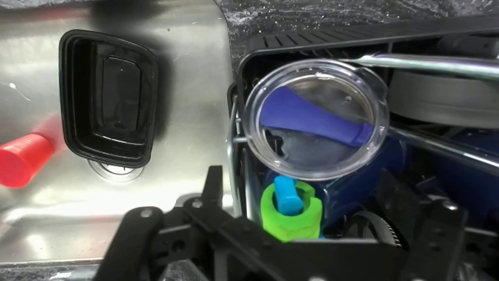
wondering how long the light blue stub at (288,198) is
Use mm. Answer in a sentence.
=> Tip to tip, the light blue stub at (288,198) measures about 23 mm.
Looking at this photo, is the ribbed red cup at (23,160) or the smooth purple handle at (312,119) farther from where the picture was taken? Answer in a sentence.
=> When the ribbed red cup at (23,160) and the smooth purple handle at (312,119) are compared by camera distance, the farther is the ribbed red cup.
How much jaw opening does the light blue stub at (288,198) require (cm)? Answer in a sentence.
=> The real width of the light blue stub at (288,198) is roughly 1.4 cm.
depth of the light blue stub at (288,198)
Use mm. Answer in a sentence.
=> Seen from the camera, the light blue stub at (288,198) lies at a depth of 161 mm.
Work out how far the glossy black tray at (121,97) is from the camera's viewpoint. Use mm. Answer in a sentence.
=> Relative to the camera, the glossy black tray at (121,97) sits at a depth of 516 mm.
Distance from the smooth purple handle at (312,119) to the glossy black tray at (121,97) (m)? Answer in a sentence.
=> As the crow flies, the glossy black tray at (121,97) to the smooth purple handle at (312,119) is 0.435 m.
